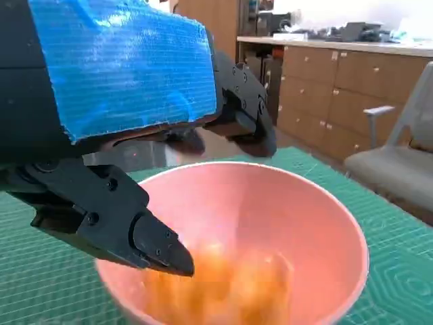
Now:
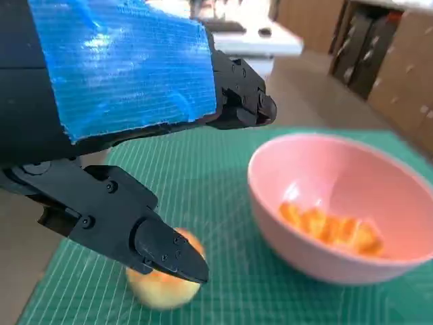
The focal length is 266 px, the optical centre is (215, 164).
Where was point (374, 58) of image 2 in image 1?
[272, 88]
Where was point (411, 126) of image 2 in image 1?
[317, 139]
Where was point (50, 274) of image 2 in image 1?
out of view
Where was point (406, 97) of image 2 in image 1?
[306, 116]
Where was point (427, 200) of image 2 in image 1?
[337, 210]
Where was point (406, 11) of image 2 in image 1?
[285, 45]
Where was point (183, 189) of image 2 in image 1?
[42, 275]
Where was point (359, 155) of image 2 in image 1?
[256, 174]
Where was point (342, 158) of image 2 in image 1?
[239, 182]
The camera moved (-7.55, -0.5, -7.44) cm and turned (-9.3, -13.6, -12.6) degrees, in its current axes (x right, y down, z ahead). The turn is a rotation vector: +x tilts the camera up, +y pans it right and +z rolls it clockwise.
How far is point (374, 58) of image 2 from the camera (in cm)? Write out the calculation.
Match in image 1: (272, 88)
Lens distortion: small
Without the rotation = (272, 88) rotated by (9.3, 13.6, 12.6) degrees = (372, 53)
Disparity in y = 53 - 58 = -5 px, too small to triangulate
Depth ≈ 237.6 cm
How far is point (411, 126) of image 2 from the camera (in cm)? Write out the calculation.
Match in image 1: (317, 139)
Lens distortion: small
Without the rotation = (317, 139) rotated by (9.3, 13.6, 12.6) degrees = (411, 123)
Disparity in y = 123 - 126 = -3 px, too small to triangulate
Depth ≈ 191.5 cm
